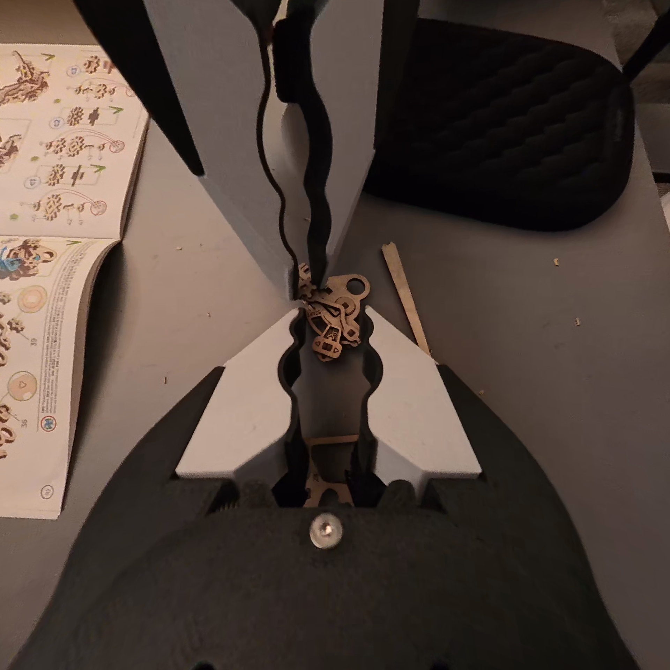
Q: farther from camera: the surface at [22, 278] than the surface at [659, 1]?
A: no
Q: Any idea how far the surface at [574, 355] is from the surface at [22, 278]?
A: Straight-line distance, the surface at [574, 355] to the surface at [22, 278]: 299 mm.
Q: Tell me the distance from the viewpoint to the surface at [109, 20].
A: The surface at [109, 20] lies at roughly 63 mm from the camera.
Q: Is the separation between the surface at [134, 483] and the camera under 140 mm?
A: yes
Q: Guess how far the surface at [48, 108] is from the lens.
A: The camera sees the surface at [48, 108] at a depth of 192 mm.
Q: the depth at the surface at [315, 299]?
A: The surface at [315, 299] lies at roughly 148 mm from the camera.
Q: What distance separates the surface at [574, 355] from the camera?
A: The estimated depth of the surface at [574, 355] from the camera is 153 mm.
